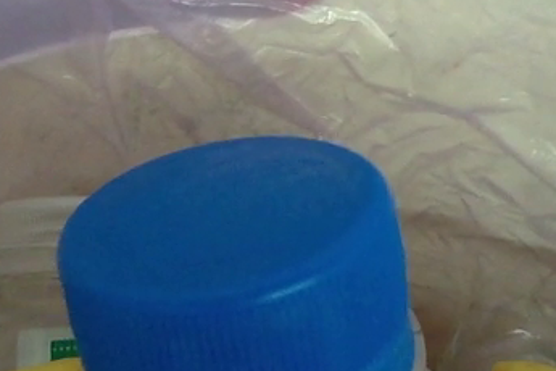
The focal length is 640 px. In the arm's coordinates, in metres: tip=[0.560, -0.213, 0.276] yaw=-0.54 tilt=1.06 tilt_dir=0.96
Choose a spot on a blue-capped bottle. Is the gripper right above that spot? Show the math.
Blue-capped bottle: at (239, 300)
Going straight down, the gripper lands at: (292, 350)
Offset right in the picture ≈ -0.009 m
Offset up in the picture ≈ -0.006 m, after correcting for the viewing angle (in raw pixels, the point is above the landing spot)
Picture right, in the arm's axes = (cos(yaw), sin(yaw)) = (cos(-0.54), sin(-0.54)) = (0.858, -0.514)
Picture up, in the arm's axes = (-sin(yaw), cos(yaw)) = (0.514, 0.858)
Move = offset right × picture right + offset up × picture up = -0.009 × (0.858, -0.514) + (-0.006) × (0.514, 0.858) = (-0.011, -0.001) m
New position = tip + move = (0.560, -0.213) + (-0.011, -0.001) = (0.549, -0.214) m
Length of the move = √((-0.011)² + (-0.001)²) = 0.011 m
Lined up (within 0.02 m)? 0.011 < 0.02, so yes
